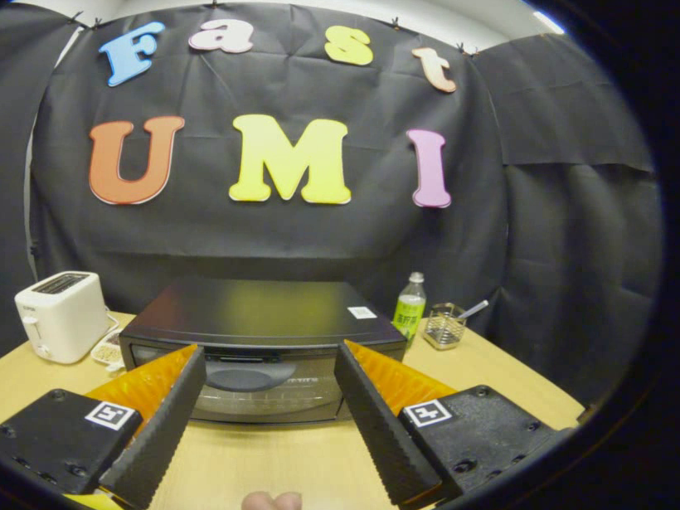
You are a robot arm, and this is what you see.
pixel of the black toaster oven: (264, 318)
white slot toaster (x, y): (61, 315)
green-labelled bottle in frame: Y.
